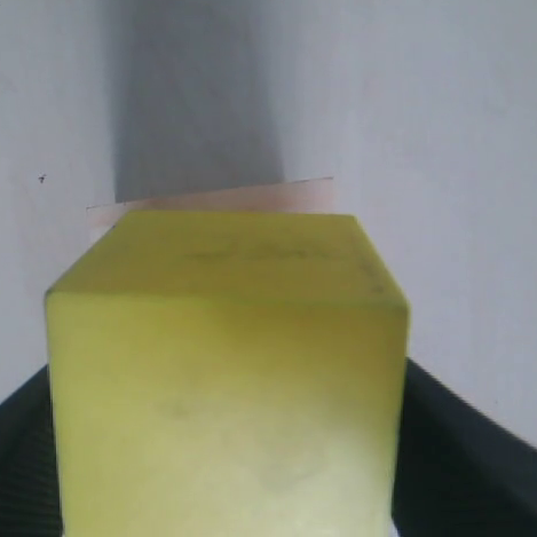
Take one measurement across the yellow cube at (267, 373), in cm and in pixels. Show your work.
True size: about 5.1 cm
Edge pixels: (50, 373), (403, 373)
Size in pixels = 403 - 50 = 353 px
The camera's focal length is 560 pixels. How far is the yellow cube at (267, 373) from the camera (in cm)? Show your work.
Distance from the camera = focal length * true size / size in pixels = 560 * 5.1 / 353 = 8.1 cm
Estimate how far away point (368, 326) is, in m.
0.079
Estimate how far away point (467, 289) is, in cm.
27.1
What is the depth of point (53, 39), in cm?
25.1
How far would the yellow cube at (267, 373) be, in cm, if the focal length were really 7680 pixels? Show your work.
Distance from the camera = focal length * true size / size in pixels = 7680 * 5.1 / 353 = 111.0 cm
